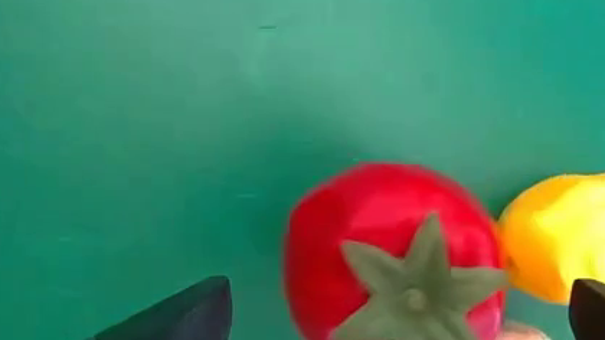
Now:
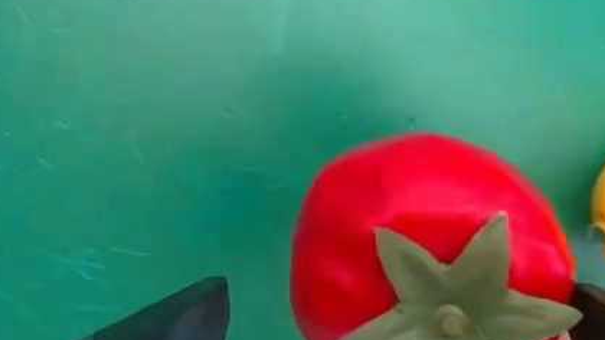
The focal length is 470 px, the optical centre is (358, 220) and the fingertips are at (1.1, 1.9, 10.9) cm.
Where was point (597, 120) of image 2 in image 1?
[505, 169]
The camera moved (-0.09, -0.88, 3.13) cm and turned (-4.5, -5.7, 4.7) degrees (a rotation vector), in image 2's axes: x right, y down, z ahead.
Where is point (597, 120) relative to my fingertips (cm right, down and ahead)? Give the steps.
Match in image 1: (505, 169)
Lens distortion: small
Without the rotation = (505, 169) rotated by (4.5, 5.7, -4.7) degrees = (554, 114)
Parallax in x = 554 − 597 = -43 px
Pixels from centre = 554 − 358 = 196 px
Depth = (focal length × move right − pixels from centre × move ahead) / parallax = (470 × (-0.09) − 196 × 3.13) / (-43) = (-42.3 − 613.48) / (-43) = -655.78 / (-43) = 15.3 cm
Right of the camera = (x − centre x) × depth / focal length = (597 − 358) × 15.3 / 470 = 7.8 cm
Down from the camera = (y − centre y) × depth / focal length = (120 − 220) × 15.3 / 470 = -3.3 cm
From the fingertips = (right, down, depth) − fingertips = (7.8, -3.3, 15.3) − (1.1, 1.9, 10.9) = (6.7, -5.2, 4.4) cm
Between the fingers? no
